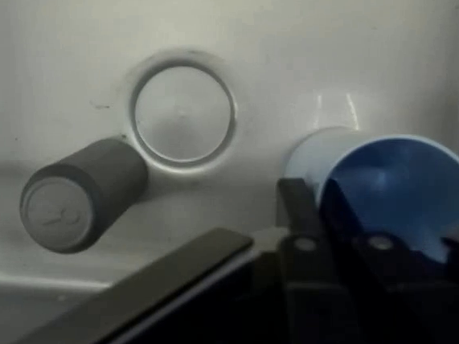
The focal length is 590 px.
A person stands in front of the camera, facing it. Which of their hands, left or right, is nearer to the light blue cup at (407, 182)?
Answer:
left
Suppose the light blue cup at (407, 182) slid a tiny bit left within the picture. Would its on-screen distance from the small grey cylinder at (82, 190) grow?
Answer:
no
If this picture were rotated 180 degrees, would the round drain at (182, 110) end up to the right or left of the small grey cylinder at (82, 190)?
Answer:
left
If the screen darkens row by row starting at the bottom, which of the round drain at (182, 110) or the small grey cylinder at (82, 190) goes dark first?
Answer:
the small grey cylinder
